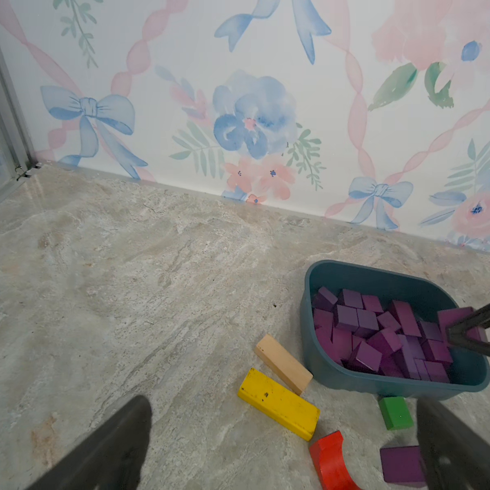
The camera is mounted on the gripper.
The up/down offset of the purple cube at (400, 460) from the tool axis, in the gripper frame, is 22.7 centimetres down.
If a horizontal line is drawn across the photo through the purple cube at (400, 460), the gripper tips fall above it.
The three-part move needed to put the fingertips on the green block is 13.2 centimetres right, 22.4 centimetres down and 14.0 centimetres forward.
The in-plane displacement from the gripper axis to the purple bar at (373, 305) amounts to 13.3 centimetres right and 17.1 centimetres down.
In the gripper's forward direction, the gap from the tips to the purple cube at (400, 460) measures 10.0 centimetres.
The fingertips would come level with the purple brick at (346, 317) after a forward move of 23.9 centimetres.
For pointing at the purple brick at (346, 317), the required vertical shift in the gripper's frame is down.
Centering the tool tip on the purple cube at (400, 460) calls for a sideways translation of 12.1 centimetres right.
